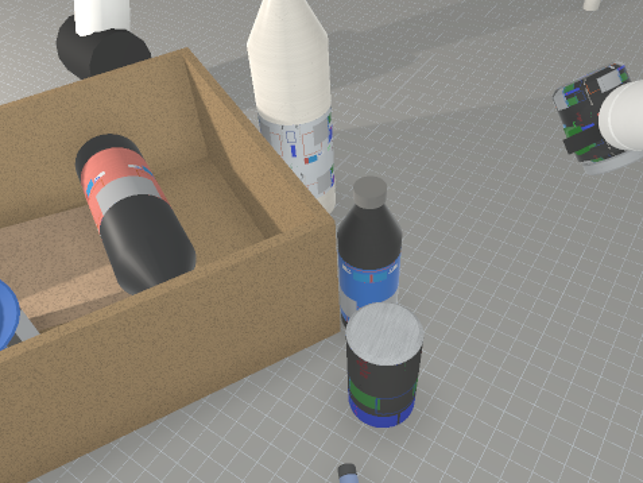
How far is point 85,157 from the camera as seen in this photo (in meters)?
0.70

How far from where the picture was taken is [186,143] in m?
0.83

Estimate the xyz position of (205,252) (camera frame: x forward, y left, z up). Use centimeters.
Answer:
(71.7, 15.1, -1.6)

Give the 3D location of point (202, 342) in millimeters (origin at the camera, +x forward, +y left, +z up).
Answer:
(516, 112, -95)

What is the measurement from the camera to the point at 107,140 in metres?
0.71

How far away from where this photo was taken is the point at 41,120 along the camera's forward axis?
27.77 inches

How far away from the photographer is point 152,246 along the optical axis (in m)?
0.56

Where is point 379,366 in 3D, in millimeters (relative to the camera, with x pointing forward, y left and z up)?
(457, -47, -103)

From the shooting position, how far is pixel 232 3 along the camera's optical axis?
49.59 inches

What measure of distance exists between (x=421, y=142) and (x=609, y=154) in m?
0.29

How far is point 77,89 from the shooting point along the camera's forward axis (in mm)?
705

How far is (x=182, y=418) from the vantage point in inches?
21.92

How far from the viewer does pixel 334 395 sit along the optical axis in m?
0.57
